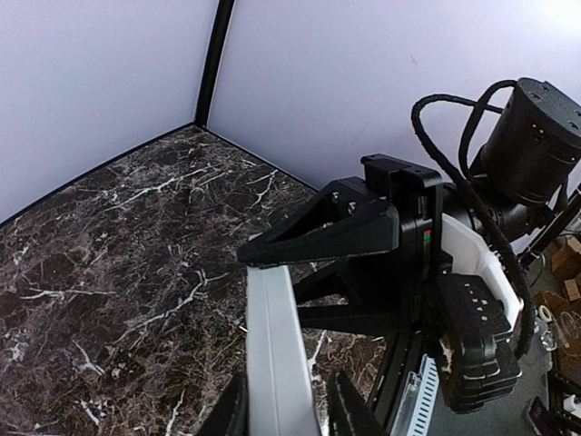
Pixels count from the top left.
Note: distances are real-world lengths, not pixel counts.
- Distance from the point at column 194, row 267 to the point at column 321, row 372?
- Roughly 27.6cm in a straight line.
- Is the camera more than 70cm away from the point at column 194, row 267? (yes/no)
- No
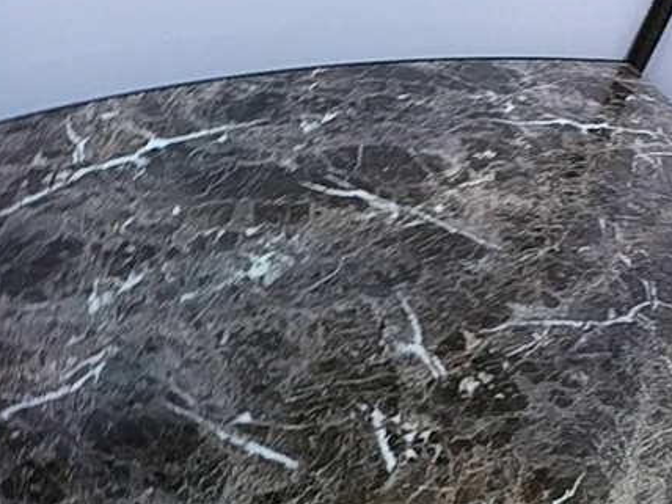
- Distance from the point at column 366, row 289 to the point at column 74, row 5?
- Roughly 36.7cm in a straight line.
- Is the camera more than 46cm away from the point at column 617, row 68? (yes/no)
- Yes
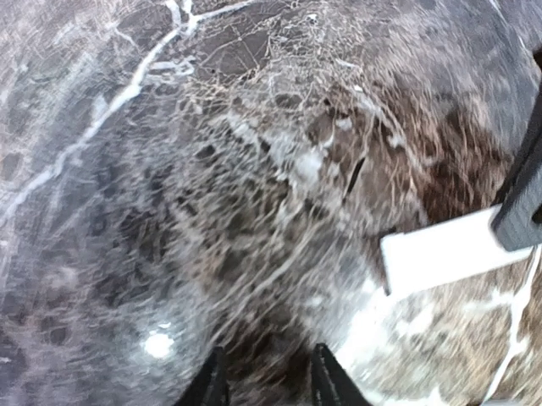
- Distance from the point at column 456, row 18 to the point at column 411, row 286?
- Roughly 16.1cm in a straight line.
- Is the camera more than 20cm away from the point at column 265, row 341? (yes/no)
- No
